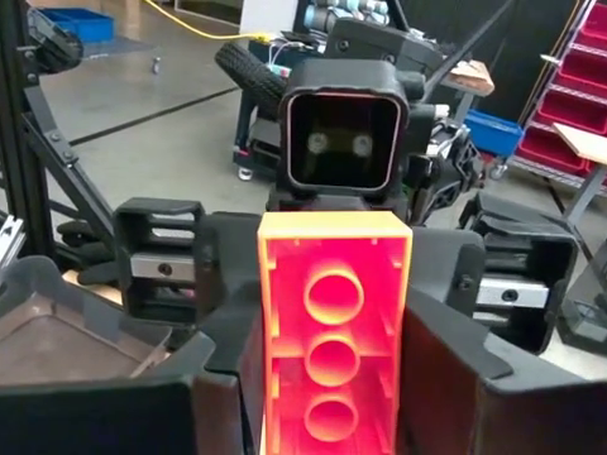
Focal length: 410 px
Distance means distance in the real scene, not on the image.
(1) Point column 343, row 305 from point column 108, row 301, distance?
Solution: I'd say 45 centimetres.
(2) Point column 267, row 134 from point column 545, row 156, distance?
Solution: I'd say 252 centimetres.
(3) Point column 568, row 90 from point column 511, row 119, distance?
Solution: I'd say 45 centimetres.
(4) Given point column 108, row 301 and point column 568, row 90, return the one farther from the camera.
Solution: The farther one is point column 568, row 90.
